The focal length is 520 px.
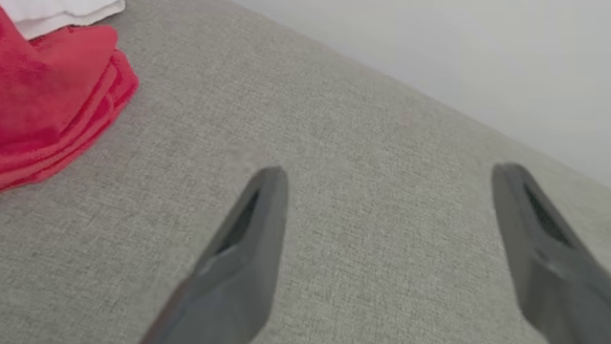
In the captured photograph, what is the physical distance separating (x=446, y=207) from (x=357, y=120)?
0.086 m

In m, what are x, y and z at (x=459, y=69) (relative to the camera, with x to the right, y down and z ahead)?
(0.179, -0.118, 0.577)

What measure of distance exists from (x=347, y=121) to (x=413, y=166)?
54 mm

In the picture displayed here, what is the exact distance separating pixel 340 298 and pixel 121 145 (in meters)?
0.130

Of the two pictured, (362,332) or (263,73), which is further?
(263,73)

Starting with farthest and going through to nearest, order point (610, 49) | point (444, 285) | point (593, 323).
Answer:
1. point (610, 49)
2. point (444, 285)
3. point (593, 323)

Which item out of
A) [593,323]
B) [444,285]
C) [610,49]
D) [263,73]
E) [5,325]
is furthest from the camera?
[610,49]

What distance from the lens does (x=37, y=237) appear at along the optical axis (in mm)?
225

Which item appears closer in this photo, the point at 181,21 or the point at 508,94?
the point at 181,21

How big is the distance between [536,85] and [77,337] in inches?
21.22

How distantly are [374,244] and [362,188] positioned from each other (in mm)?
39

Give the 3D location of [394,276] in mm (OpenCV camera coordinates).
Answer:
(45, 53, 265)

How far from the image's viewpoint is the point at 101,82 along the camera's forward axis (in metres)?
0.261

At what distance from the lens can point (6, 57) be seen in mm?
208

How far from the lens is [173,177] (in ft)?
0.869

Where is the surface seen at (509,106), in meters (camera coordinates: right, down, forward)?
(0.249, -0.078, 0.599)

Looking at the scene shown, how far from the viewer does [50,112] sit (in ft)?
0.764

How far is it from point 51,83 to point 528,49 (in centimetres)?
49.2

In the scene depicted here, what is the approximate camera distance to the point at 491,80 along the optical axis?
1.904 ft

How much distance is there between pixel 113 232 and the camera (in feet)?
0.775

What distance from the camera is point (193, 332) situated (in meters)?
0.073

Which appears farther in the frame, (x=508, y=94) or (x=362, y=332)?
(x=508, y=94)

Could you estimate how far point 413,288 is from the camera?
0.263m
